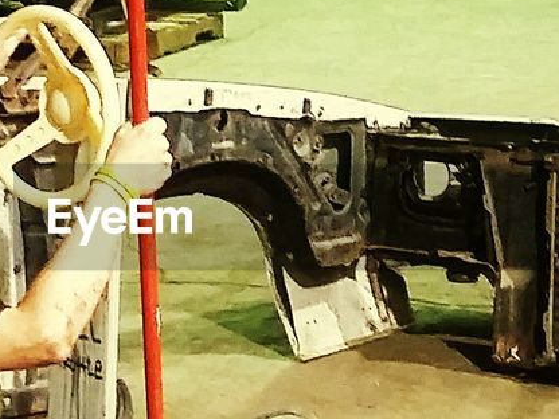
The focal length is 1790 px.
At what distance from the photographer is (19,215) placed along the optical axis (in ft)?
12.6

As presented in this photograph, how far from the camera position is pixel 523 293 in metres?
4.31

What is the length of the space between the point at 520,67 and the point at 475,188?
11.7 ft

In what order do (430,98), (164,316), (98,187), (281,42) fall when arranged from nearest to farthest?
(98,187) → (164,316) → (430,98) → (281,42)

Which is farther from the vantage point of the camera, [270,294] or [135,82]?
[270,294]

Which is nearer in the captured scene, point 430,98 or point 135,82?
point 135,82

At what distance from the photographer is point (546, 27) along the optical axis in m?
8.92

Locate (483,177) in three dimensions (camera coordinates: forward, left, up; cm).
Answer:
(428, -48, 8)

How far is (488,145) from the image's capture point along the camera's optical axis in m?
4.26

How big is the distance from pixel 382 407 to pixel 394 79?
11.8ft

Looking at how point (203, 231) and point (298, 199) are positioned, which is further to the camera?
point (203, 231)

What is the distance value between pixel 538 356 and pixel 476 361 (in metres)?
0.23

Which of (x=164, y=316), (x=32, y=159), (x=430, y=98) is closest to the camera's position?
(x=32, y=159)

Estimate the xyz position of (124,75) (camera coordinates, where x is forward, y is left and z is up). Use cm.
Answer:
(634, 55, 47)

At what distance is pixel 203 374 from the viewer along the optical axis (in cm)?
443

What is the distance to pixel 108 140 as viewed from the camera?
284 centimetres

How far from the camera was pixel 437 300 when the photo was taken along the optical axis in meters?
5.02

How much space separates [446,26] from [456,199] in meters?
4.63

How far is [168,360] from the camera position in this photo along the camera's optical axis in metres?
4.52

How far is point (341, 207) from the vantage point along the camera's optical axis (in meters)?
4.47

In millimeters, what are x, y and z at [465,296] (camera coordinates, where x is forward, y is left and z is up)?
(5068, -526, -245)

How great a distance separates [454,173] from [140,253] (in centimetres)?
173

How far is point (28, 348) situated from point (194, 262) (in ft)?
8.81
